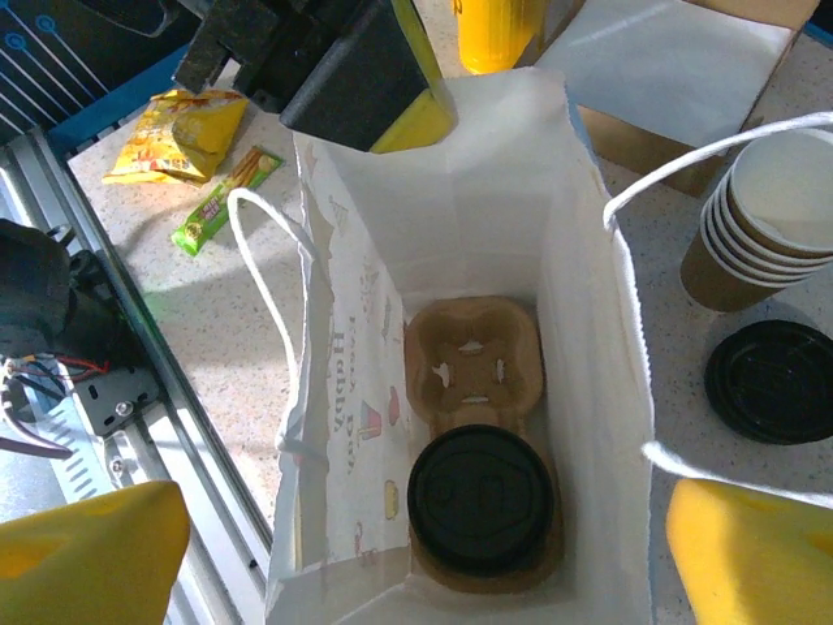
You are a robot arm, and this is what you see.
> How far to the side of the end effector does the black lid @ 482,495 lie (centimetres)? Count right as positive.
3.5
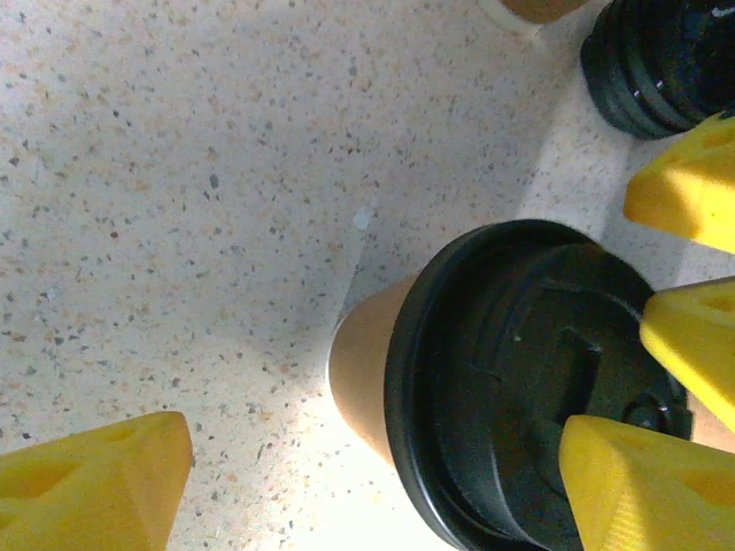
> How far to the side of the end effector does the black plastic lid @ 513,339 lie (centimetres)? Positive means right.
3.0
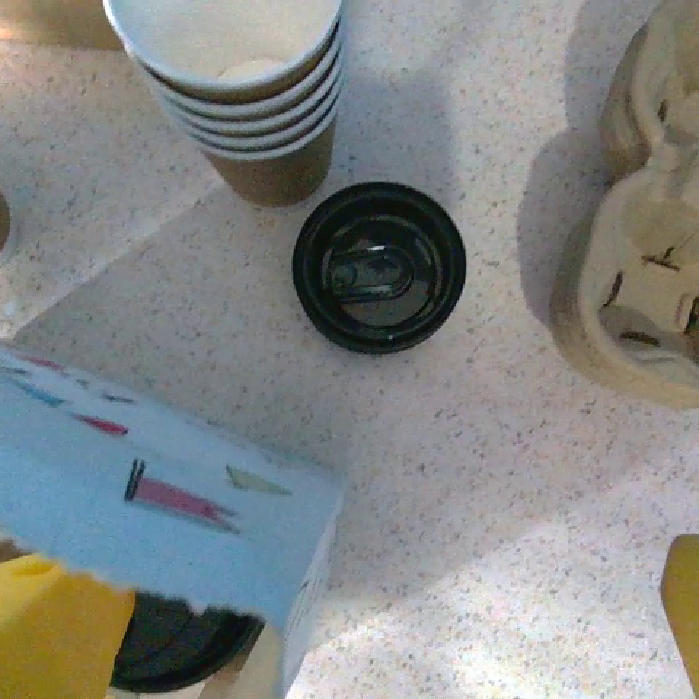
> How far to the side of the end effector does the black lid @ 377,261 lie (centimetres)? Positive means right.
-0.8
